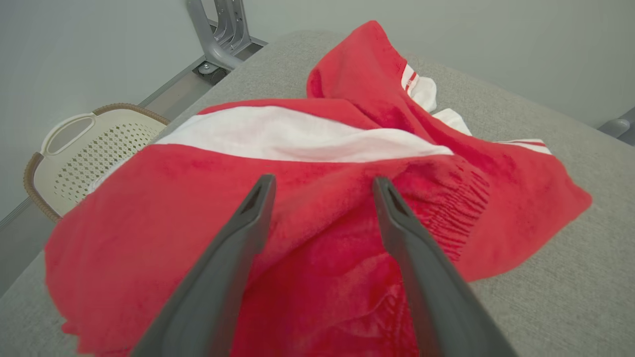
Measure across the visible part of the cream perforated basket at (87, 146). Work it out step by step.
Actual size ≈ 12.1 cm
Opposite edges: (65, 120), (107, 169)
Size in the image = sqrt((107 - 65)^2 + (169 - 120)^2) = 65 px
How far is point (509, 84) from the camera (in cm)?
48.3
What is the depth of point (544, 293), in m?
0.140
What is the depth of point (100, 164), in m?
0.503
